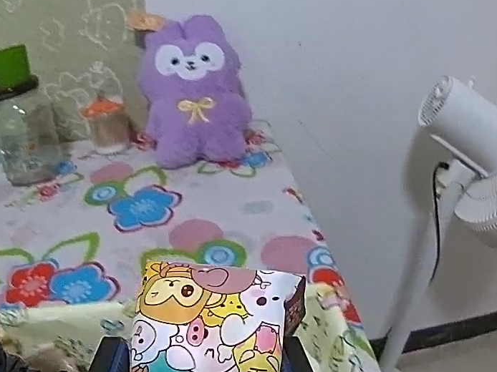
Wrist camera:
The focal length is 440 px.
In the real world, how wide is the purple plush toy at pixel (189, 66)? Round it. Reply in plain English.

My estimate is 12 cm.

